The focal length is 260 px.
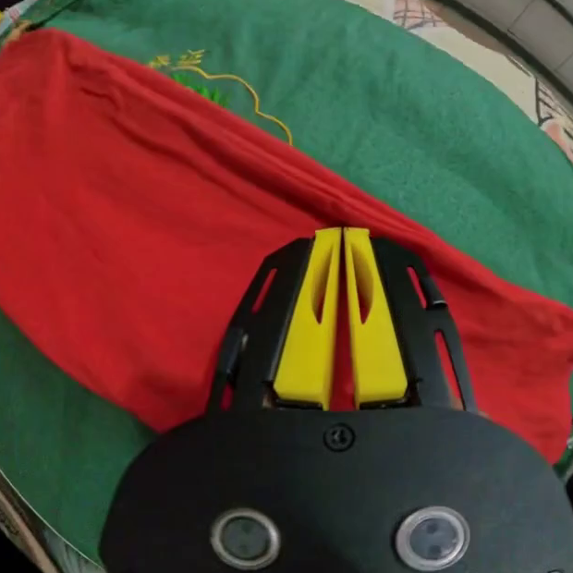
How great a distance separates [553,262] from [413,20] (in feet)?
1.477

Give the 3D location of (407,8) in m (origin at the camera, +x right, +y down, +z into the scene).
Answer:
(0.186, -0.494, 0.251)

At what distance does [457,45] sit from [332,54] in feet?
0.901

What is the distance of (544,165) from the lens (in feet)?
0.659

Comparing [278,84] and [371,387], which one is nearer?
[371,387]

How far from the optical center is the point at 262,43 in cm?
21.3

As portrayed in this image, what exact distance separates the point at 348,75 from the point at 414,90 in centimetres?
7.8

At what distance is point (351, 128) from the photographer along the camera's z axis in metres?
0.206

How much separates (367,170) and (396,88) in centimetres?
12.0

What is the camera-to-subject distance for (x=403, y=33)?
21.6 centimetres

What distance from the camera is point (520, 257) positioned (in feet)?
0.647

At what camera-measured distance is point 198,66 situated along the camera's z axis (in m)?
0.214

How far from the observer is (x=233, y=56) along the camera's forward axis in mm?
213

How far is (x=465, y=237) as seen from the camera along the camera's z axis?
0.645ft

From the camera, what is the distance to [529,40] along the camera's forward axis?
13.21 inches

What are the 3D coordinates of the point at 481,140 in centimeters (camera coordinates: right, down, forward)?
(21.5, -16.0, 20.3)

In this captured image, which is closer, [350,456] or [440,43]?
[350,456]

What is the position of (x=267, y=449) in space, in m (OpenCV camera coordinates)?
(-0.005, 0.034, 0.051)

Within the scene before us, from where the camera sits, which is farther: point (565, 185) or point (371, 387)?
point (565, 185)

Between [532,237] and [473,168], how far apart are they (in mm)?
110

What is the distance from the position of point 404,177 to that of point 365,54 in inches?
6.76
